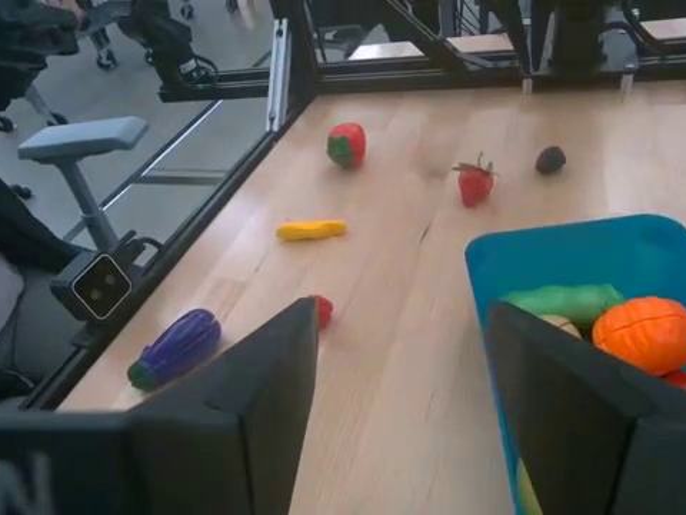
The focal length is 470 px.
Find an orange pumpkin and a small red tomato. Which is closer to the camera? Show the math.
Orange pumpkin: pixel (643, 331), depth ≈ 25.5 cm
Small red tomato: pixel (346, 149), depth ≈ 51.0 cm
Compare the depths: 25.5 < 51.0
Closer: orange pumpkin
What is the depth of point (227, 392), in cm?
6.4
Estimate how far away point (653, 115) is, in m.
0.49
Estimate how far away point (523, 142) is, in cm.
50.3
